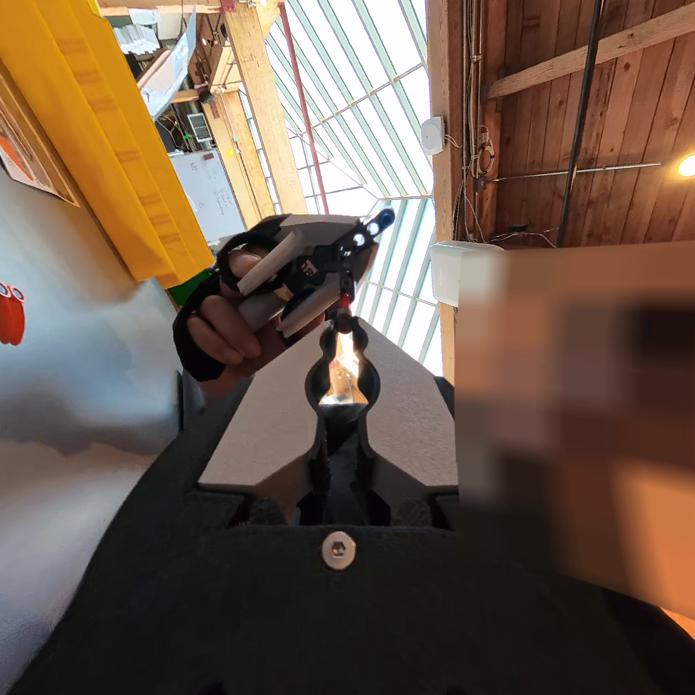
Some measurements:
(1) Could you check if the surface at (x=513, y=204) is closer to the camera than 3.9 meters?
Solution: yes
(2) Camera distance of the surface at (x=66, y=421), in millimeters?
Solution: 137 millimeters
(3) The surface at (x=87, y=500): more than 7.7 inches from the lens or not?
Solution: no
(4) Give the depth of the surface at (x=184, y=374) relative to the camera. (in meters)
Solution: 0.386 meters
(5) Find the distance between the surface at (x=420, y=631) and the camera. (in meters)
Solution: 0.041 meters
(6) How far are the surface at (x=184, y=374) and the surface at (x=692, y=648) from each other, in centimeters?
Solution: 53.2 centimeters
